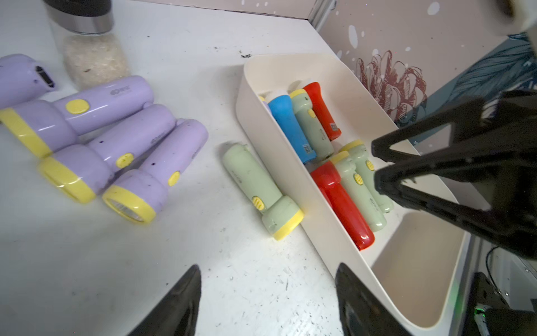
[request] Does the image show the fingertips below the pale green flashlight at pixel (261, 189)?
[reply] yes
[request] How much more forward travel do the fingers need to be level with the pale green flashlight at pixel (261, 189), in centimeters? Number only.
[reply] 13
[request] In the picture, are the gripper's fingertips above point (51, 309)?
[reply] yes
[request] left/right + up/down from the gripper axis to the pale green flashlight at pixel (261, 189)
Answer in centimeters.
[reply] left 1, down 4
